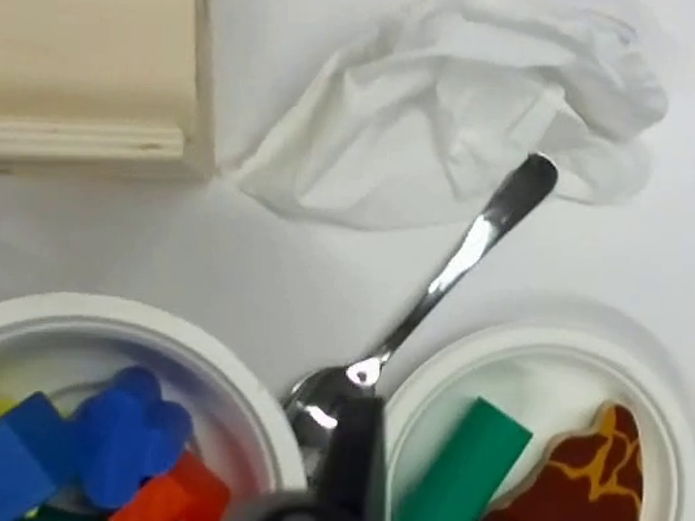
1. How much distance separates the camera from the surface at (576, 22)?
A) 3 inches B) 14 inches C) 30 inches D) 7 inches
B) 14 inches
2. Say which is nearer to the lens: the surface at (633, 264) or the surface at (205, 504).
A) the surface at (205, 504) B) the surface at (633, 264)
A) the surface at (205, 504)
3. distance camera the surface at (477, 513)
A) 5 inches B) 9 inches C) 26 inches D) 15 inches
D) 15 inches
